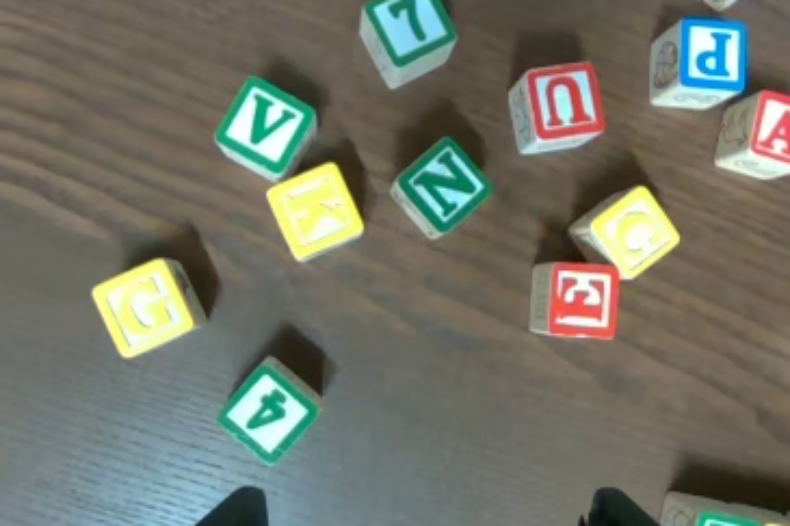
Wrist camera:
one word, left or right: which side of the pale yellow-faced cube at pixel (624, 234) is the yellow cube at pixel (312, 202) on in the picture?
left

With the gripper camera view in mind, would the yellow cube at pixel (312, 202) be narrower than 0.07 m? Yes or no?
Yes.

